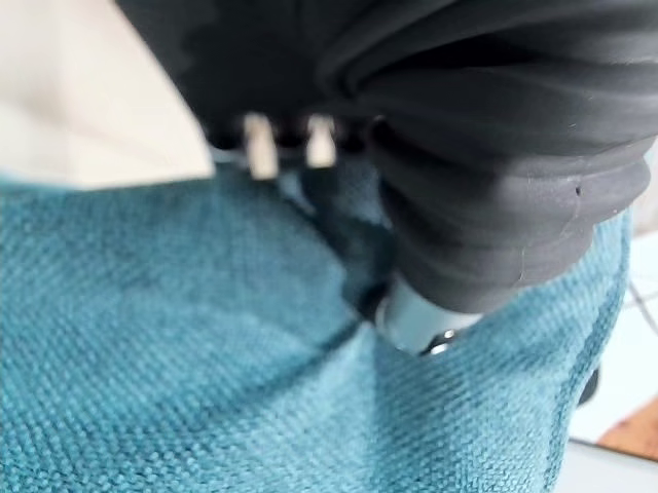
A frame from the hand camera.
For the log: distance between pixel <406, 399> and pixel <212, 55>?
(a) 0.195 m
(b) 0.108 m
b
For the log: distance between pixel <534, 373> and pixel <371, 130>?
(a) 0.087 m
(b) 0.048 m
a
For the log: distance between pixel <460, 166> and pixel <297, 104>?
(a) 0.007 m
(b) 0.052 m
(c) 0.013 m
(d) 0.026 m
b
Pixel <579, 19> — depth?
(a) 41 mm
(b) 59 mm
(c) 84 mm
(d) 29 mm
a
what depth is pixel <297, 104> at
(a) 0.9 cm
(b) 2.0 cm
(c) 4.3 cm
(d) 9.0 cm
d
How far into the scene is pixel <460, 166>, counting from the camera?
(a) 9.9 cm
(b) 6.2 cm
b
